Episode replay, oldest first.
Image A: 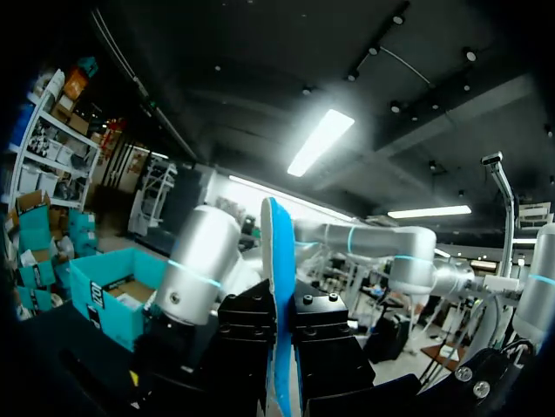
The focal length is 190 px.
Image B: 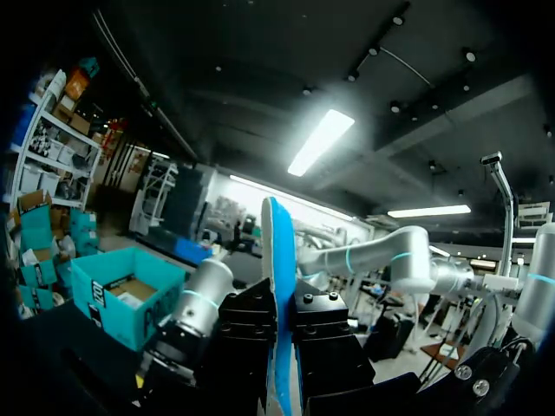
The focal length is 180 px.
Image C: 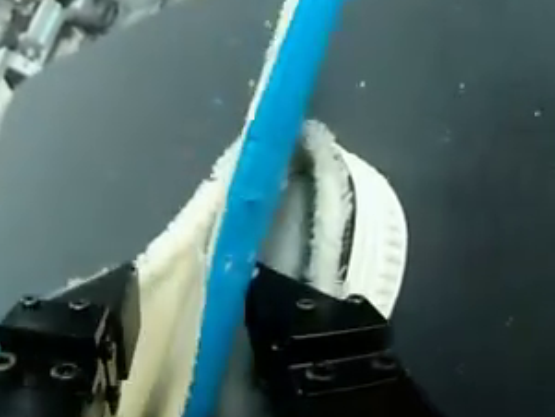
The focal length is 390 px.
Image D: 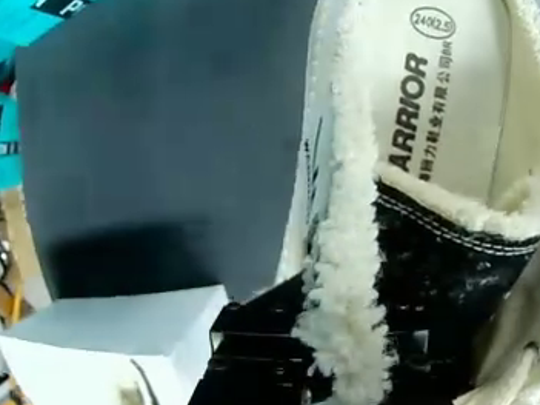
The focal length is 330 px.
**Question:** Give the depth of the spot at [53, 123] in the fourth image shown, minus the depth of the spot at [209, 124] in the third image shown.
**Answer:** 0.12 m

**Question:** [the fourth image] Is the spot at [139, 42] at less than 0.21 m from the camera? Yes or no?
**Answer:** no

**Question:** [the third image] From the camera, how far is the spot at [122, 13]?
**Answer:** roughly 1.80 m

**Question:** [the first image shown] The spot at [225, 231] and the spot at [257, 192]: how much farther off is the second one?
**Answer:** roughly 4.32 m

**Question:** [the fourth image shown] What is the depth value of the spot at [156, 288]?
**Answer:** roughly 0.36 m

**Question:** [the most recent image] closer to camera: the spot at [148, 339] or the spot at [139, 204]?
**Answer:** the spot at [148, 339]

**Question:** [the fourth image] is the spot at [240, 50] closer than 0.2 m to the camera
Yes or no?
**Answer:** no

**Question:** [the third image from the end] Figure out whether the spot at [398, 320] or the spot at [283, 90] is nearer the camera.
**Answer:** the spot at [398, 320]

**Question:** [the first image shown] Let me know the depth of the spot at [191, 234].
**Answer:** roughly 0.26 m

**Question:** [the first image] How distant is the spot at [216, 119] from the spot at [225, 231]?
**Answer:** roughly 3.34 m

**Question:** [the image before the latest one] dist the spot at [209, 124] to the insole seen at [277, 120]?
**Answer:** roughly 0.15 m

